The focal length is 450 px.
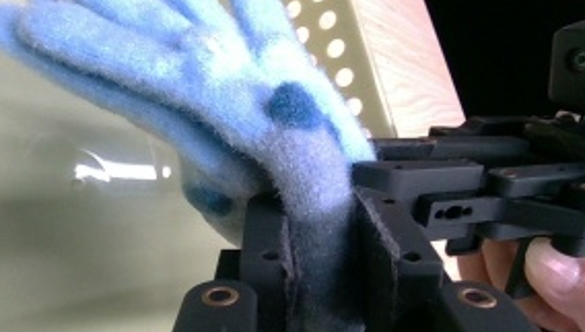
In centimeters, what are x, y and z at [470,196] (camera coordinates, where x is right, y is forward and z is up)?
(5.3, 13.4, -0.9)

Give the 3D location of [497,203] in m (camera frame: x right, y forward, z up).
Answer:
(0.062, 0.135, -0.011)

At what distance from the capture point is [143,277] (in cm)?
17.3

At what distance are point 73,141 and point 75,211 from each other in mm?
27

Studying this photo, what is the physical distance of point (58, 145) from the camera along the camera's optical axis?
6.45 inches

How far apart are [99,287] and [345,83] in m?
0.136

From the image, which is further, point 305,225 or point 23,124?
point 23,124

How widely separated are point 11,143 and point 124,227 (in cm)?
5.0

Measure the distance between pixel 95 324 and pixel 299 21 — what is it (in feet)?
0.541

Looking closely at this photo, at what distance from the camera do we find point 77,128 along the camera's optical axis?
17.2cm

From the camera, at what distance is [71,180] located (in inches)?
6.42

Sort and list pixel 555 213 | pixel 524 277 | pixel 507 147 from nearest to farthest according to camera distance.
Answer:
1. pixel 555 213
2. pixel 524 277
3. pixel 507 147

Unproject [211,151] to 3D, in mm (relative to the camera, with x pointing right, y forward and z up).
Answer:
(-18, 98, 3)

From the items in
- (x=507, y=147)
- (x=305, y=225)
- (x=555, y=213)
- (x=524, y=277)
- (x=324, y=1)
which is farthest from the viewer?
(x=324, y=1)

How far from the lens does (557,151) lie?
0.173 m

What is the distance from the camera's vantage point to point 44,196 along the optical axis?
154 mm

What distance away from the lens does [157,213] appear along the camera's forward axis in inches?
7.40

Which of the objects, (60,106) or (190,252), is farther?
(190,252)

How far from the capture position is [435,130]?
186 mm

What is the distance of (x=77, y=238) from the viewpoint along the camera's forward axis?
0.517ft

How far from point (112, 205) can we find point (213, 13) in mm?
98

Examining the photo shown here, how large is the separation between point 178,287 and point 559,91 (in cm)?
17.8
